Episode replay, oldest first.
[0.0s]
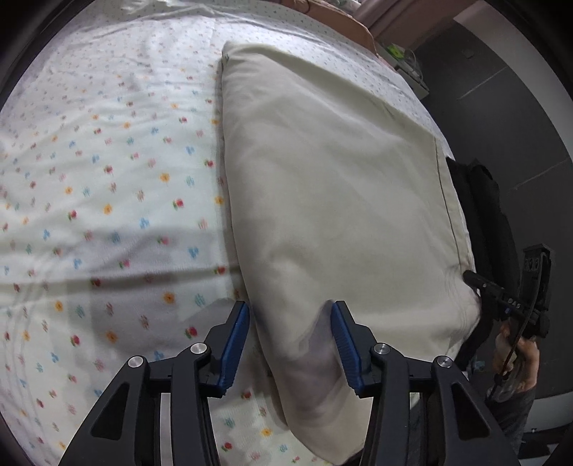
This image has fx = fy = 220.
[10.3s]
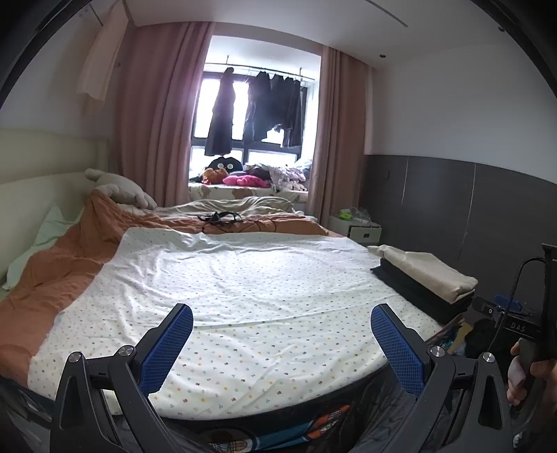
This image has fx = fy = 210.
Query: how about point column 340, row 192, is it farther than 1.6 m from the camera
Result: yes
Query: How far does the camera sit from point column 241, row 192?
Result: about 1.990 m
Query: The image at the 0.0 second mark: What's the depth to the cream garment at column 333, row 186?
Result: about 0.150 m
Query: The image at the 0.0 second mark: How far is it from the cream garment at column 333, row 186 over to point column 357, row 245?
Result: about 0.044 m
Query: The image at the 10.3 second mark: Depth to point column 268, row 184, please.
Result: about 2.143 m
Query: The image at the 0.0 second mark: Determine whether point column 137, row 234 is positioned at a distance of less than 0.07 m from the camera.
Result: no
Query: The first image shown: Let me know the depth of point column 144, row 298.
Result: about 0.112 m
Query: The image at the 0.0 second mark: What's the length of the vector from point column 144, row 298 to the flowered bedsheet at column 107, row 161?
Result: about 0.112 m
